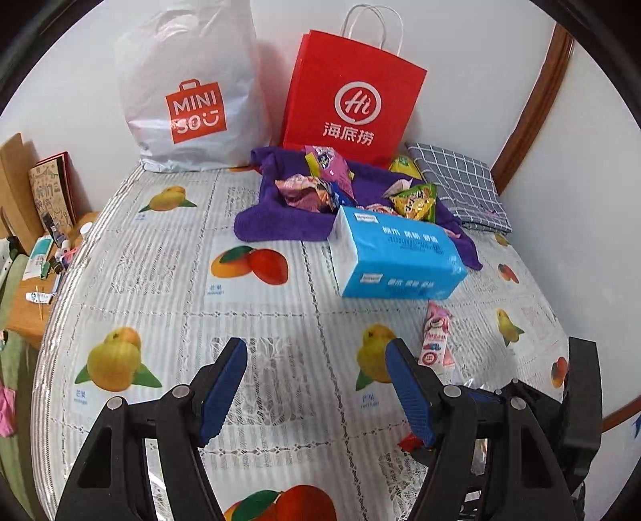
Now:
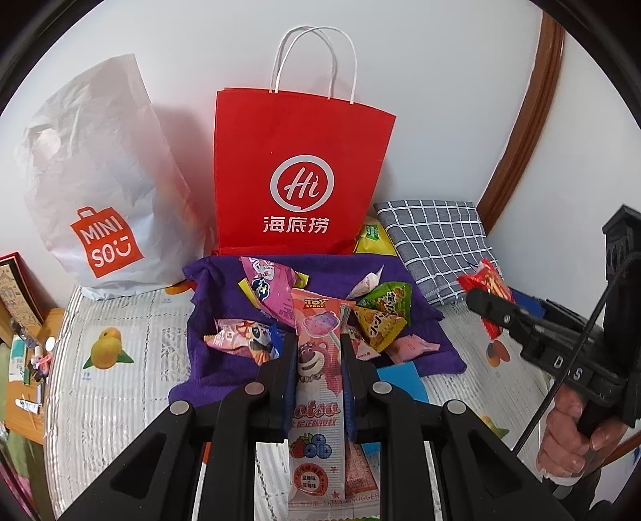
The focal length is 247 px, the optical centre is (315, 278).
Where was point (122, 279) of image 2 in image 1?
[198, 147]
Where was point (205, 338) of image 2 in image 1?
[276, 182]
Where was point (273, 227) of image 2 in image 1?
[330, 132]
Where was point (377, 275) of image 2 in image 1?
[408, 182]
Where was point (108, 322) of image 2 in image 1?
[172, 183]
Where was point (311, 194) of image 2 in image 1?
[364, 112]
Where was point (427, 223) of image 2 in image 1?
[447, 166]
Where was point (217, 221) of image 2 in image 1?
[289, 119]
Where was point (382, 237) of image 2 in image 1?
[411, 165]
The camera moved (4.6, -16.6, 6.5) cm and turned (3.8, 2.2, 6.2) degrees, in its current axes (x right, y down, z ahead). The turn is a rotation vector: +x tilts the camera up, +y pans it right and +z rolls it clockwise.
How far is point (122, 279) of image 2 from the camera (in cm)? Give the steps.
In image 1: (198, 147)
Lens distortion: too large to triangulate
Estimated depth ≈ 26.3 cm
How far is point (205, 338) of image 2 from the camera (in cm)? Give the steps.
In image 1: (276, 182)
Lens distortion: too large to triangulate
Estimated depth ≈ 24.8 cm
